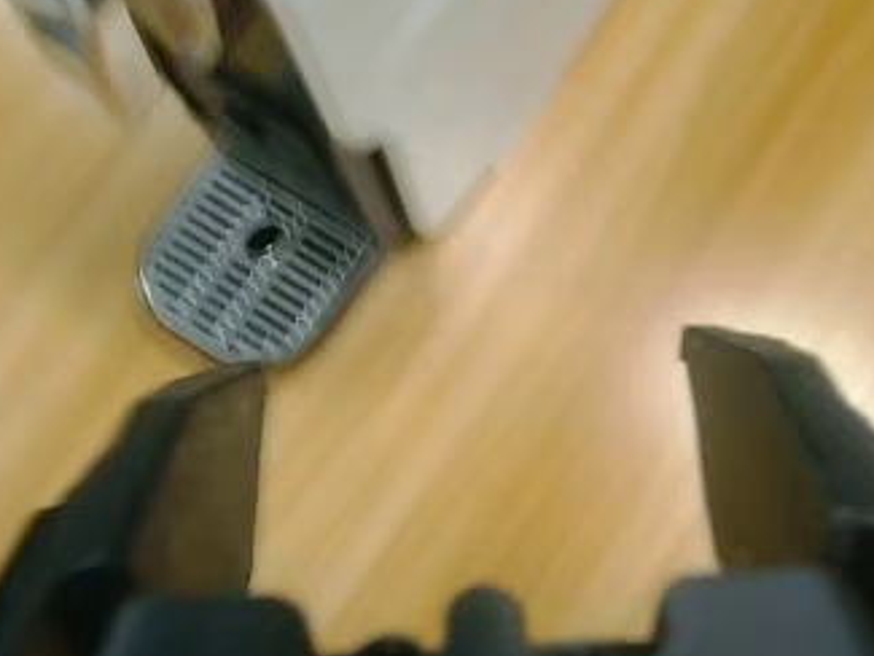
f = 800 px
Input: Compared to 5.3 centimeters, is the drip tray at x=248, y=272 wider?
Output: yep
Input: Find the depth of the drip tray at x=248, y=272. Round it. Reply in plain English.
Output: 33 centimeters from the camera.
